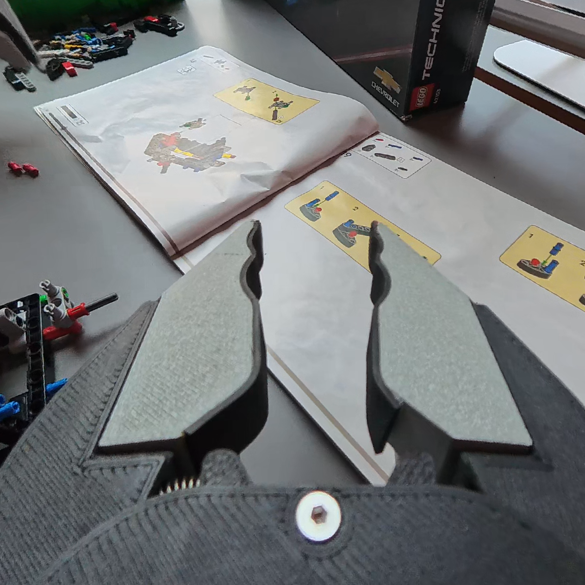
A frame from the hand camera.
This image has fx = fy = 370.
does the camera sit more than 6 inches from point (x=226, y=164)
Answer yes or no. Yes.
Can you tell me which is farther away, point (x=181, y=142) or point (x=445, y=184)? Point (x=181, y=142).
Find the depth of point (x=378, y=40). 11.5 inches.
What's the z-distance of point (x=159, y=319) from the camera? 3.6 inches.
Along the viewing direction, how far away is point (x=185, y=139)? 11.8 inches.
